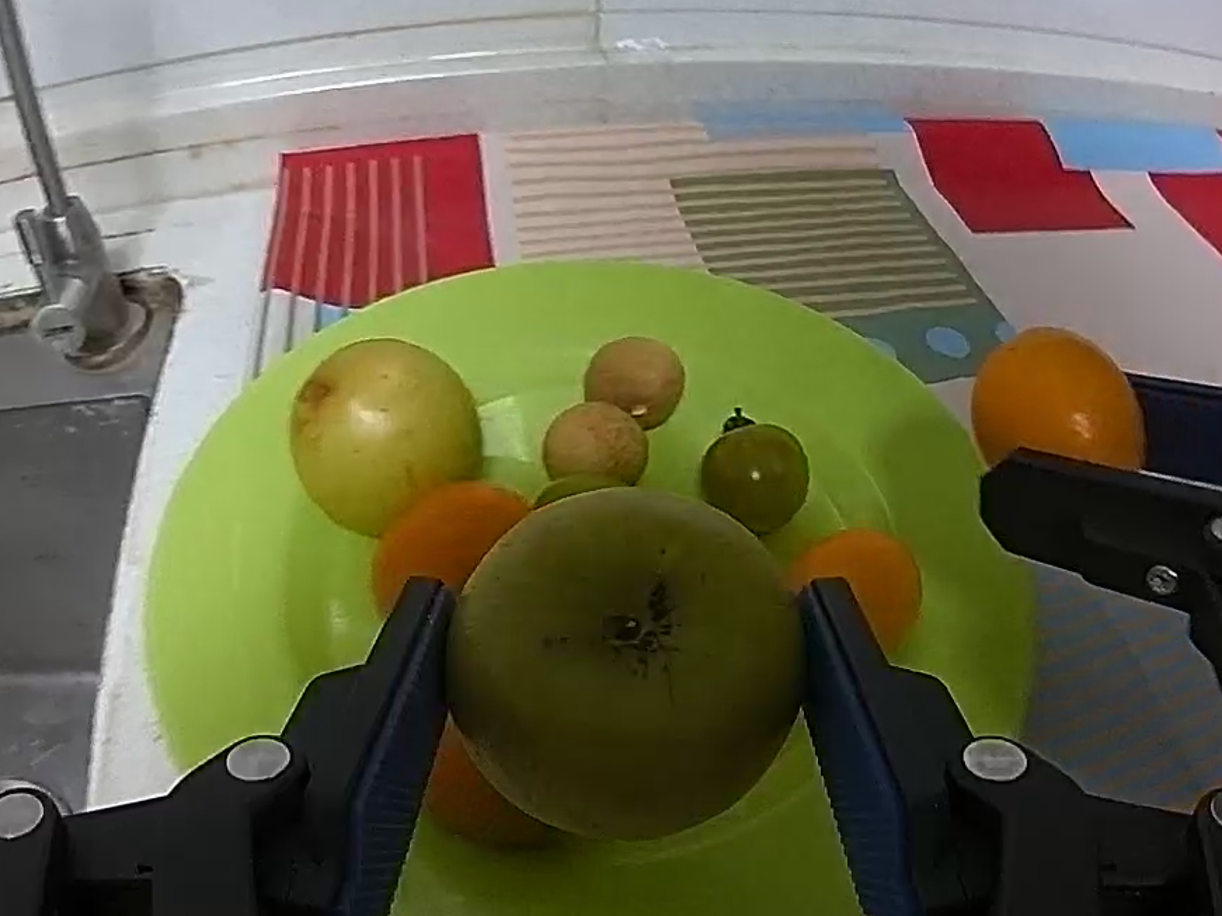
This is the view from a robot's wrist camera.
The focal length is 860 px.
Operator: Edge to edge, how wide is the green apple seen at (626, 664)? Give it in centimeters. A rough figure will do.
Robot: The real width of the green apple seen at (626, 664) is roughly 5 centimeters.
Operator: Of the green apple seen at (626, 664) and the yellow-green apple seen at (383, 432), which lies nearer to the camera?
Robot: Comparing the green apple seen at (626, 664) and the yellow-green apple seen at (383, 432), the smaller distance from the camera belongs to the green apple.
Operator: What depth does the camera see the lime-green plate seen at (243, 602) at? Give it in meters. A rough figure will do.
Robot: The estimated depth of the lime-green plate seen at (243, 602) from the camera is 0.19 meters.
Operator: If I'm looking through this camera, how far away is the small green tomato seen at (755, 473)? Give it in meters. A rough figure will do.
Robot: Along the camera's viewing axis, the small green tomato seen at (755, 473) is 0.22 meters out.
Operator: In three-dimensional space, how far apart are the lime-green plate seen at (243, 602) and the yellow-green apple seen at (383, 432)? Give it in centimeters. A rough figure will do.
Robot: Straight-line distance, the lime-green plate seen at (243, 602) to the yellow-green apple seen at (383, 432): 6 centimeters.
